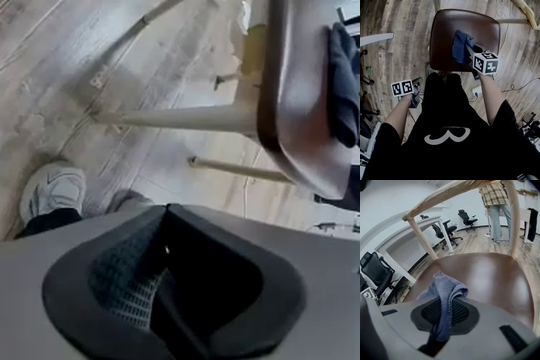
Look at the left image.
Any idea how far the cloth at (342, 88) is from the seat at (290, 82) (inches)? A rough figure will do.
approximately 5 inches

Is the camera more than 2 inches away from the seat at (290, 82)?
yes

The spot at (286, 224) is further than the cloth at (342, 88) by how much (inches)? A rough figure will do.
approximately 43 inches

